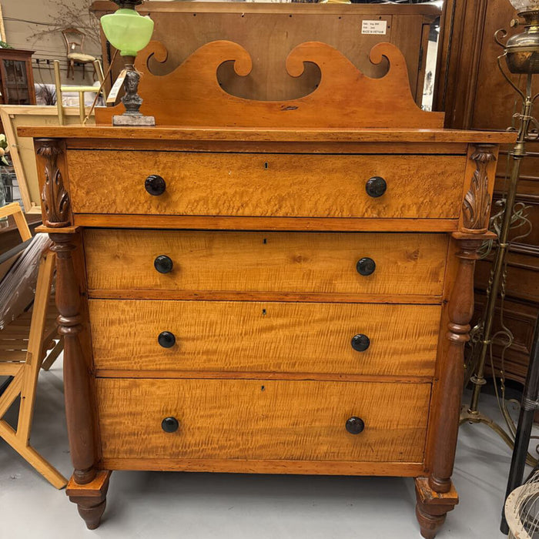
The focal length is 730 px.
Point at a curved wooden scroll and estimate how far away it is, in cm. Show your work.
Position in the image: (302, 112)
Edges: (102, 108), (440, 115)
Apparent span = √((440 − 102)² + (115 − 108)²) = 338 px
Actual span ≈ 92.3 cm
Distance = focal length × actual span ÷ apparent span = 730 × 92.3 ÷ 338 = 199.3 cm
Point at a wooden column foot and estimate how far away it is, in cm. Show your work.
Position in the image: (90, 498)
Edges: (88, 528), (98, 471)
Apparent span = √((98 − 88)² + (528 − 471)²) = 58 px
Actual span ≈ 14.7 cm
Distance = focal length × actual span ÷ apparent span = 730 × 14.7 ÷ 58 = 185.0 cm
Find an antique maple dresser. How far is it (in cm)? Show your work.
Position in the image: (266, 276)
Edges: (61, 326), (485, 225)
Apparent span = √((485 − 61)² + (326 − 225)²) = 436 px
Actual span ≈ 105.7 cm
Distance = focal length × actual span ÷ apparent span = 730 × 105.7 ÷ 436 = 177.0 cm
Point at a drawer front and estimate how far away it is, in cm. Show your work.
Position in the image: (265, 184)
Edges: (71, 181), (462, 187)
Apparent span = √((462 − 71)² + (187 − 181)²) = 391 px
Actual span ≈ 89.4 cm
Distance = focal length × actual span ÷ apparent span = 730 × 89.4 ÷ 391 = 166.9 cm
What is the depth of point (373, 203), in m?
1.682
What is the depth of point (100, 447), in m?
1.878
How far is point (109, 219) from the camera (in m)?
1.700
